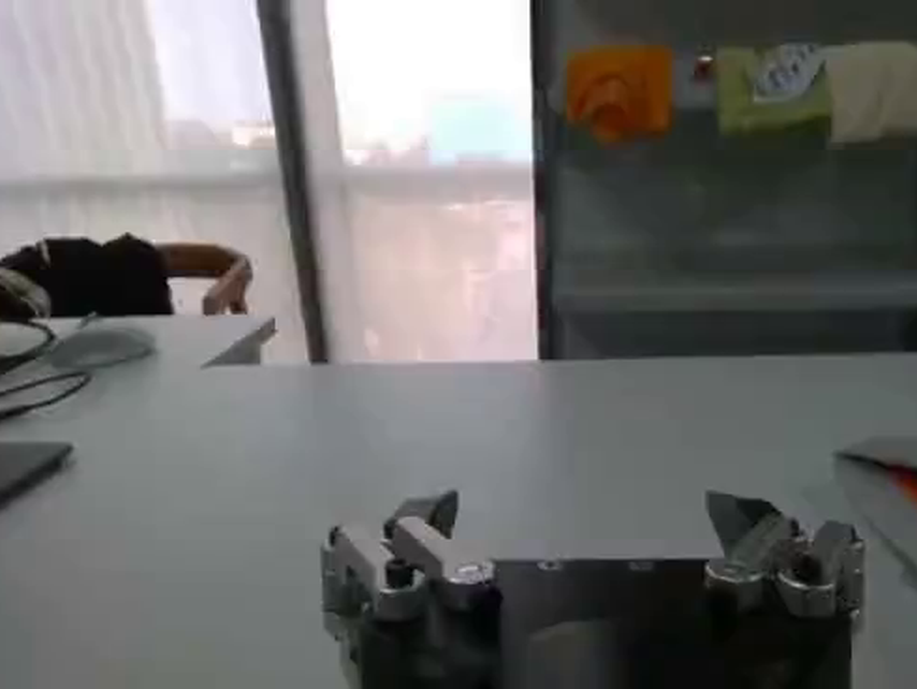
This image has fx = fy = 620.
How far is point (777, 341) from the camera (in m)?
1.56
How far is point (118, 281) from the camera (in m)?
1.53
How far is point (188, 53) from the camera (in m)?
1.64
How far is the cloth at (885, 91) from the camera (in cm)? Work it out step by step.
True span ~ 15.6 cm
Edges: (881, 41), (889, 134)
Span in the image = sqrt((889 - 881)**2 + (134 - 41)**2) = 93 px
Distance from the camera = focal length * true span / span in the image = 620 * 15.6 / 93 = 104.0 cm
